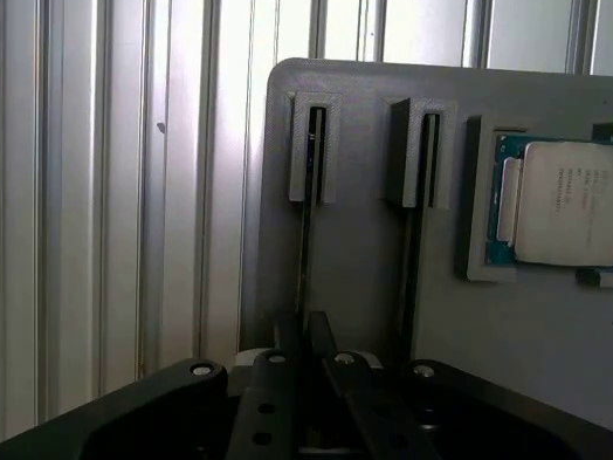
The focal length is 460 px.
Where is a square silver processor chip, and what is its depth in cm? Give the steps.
Location: (564, 201)
Opposite edges: (568, 265), (578, 142)
Apparent span = √((578 − 568)² + (265 − 142)²) = 123 px
Physical span ≈ 4.2 cm
Depth = focal length × physical span / apparent span = 460 × 4.2 / 123 = 15.7 cm
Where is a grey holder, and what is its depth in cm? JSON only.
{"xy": [359, 259], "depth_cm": 17.1}
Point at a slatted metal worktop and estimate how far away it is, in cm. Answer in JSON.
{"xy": [68, 201], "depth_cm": 17.8}
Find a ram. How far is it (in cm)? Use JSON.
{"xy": [305, 249], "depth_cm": 16.7}
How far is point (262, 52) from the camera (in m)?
0.17
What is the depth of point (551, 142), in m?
0.15
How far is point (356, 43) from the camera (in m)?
0.17
